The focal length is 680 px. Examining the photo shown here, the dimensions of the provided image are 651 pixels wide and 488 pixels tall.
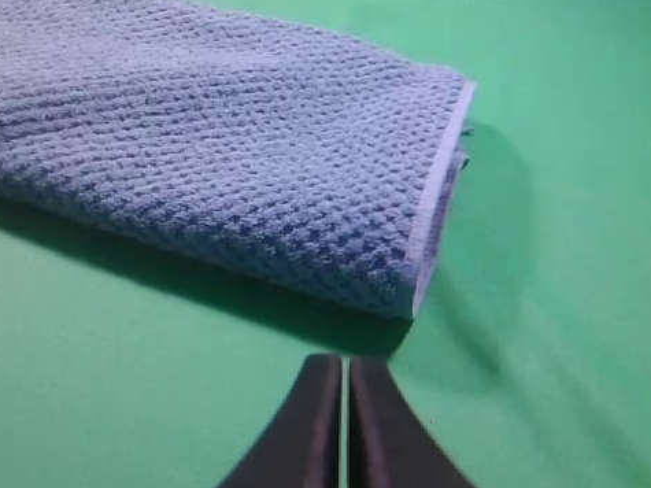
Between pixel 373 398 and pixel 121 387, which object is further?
pixel 121 387

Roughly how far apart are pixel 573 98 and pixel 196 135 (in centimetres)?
25.7

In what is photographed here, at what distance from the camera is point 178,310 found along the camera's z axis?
285mm

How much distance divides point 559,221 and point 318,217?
5.56 inches

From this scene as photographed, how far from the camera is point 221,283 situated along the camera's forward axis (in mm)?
298

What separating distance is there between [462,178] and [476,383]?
0.439 feet

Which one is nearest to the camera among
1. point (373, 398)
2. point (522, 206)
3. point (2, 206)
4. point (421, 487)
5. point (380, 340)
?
point (421, 487)

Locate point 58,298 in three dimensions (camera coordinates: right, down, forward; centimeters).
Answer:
(-11.0, 2.2, 28.5)

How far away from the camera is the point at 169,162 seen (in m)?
0.312

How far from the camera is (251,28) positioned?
39.9cm

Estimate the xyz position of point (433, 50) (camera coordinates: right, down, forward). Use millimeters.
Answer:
(77, -138, 475)

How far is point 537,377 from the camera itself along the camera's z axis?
0.275 meters

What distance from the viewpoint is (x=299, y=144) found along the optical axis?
1.084 ft

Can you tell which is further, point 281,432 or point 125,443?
point 125,443

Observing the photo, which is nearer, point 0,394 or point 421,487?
point 421,487

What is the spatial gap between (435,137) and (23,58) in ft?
0.716

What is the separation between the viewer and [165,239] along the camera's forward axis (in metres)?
0.291

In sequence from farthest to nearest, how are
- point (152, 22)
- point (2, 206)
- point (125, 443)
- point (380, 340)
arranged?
point (152, 22)
point (2, 206)
point (380, 340)
point (125, 443)

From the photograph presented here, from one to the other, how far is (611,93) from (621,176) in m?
0.097

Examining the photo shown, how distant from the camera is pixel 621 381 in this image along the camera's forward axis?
277mm

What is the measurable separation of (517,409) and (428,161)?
0.369 feet

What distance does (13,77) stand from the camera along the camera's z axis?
33.5 cm

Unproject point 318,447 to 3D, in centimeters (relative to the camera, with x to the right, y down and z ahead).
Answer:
(-0.1, 2.6, 8.9)
